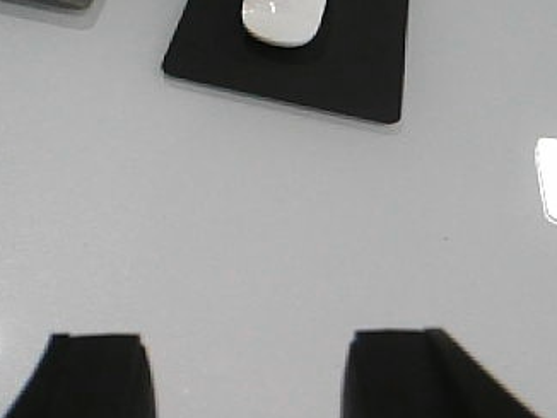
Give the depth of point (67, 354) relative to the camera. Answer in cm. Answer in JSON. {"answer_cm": 10.2}
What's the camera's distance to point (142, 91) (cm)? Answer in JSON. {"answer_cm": 53.9}
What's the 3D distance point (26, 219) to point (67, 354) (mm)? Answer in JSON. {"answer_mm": 368}
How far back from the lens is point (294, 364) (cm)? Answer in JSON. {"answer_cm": 42.2}
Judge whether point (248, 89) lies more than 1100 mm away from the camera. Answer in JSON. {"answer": false}
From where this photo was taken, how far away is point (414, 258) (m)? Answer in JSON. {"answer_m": 0.483}
